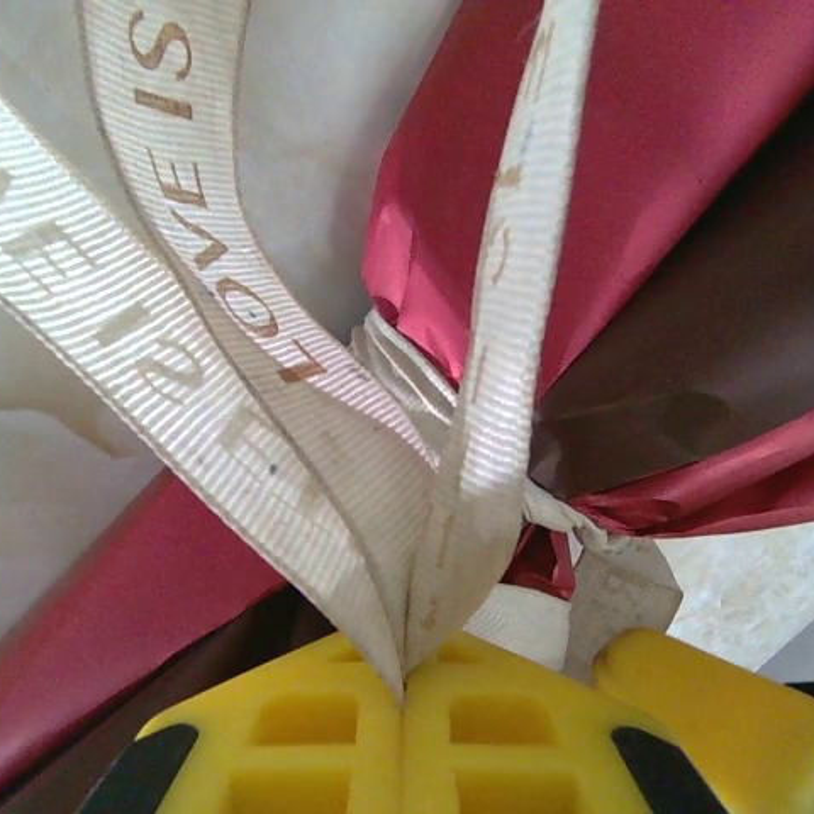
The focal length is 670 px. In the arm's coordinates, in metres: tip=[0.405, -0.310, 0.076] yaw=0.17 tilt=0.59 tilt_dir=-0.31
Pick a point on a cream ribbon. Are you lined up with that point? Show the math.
Cream ribbon: pixel (189, 338)
Spot straight below the gripper: (253, 421)
Gap right in the picture ≈ -0.013 m
Gap up in the picture ≈ 0.041 m
Picture right, in the arm's axes = (cos(yaw), sin(yaw)) = (cos(0.17), sin(0.17)) = (0.986, 0.169)
Picture up, in the arm's axes = (-sin(yaw), cos(yaw)) = (-0.169, 0.986)
Move = gap right * picture right + gap up * picture up = -0.013 * (0.986, 0.169) + 0.041 * (-0.169, 0.986) = (-0.020, 0.038) m
Target = tip + move = (0.405, -0.310) + (-0.020, 0.038) = (0.385, -0.272) m
Length of the move = sqrt((-0.020)^2 + 0.038^2) = 0.043 m
Lined up (within 0.02 m)? 0.043 >= 0.02, so no
